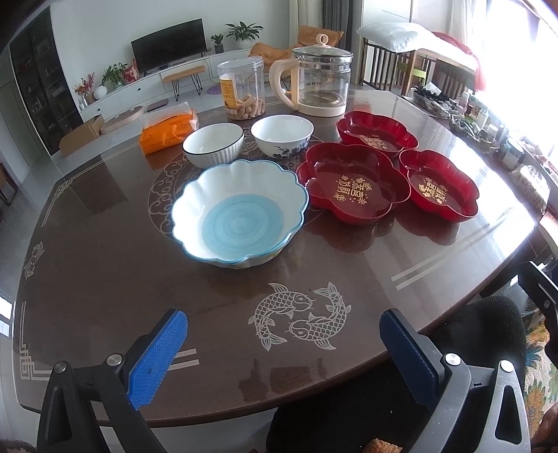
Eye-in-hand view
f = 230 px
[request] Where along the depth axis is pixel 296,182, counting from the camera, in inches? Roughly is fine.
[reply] About 12in.
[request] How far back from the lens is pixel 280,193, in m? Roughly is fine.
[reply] It's roughly 0.33m from the lens.
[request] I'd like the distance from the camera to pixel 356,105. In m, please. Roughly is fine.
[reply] Roughly 0.59m.
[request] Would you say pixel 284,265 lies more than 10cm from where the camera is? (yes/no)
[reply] Yes.
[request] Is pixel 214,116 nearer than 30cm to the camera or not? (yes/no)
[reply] No.
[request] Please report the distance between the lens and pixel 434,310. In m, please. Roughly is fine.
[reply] 0.23m or so.
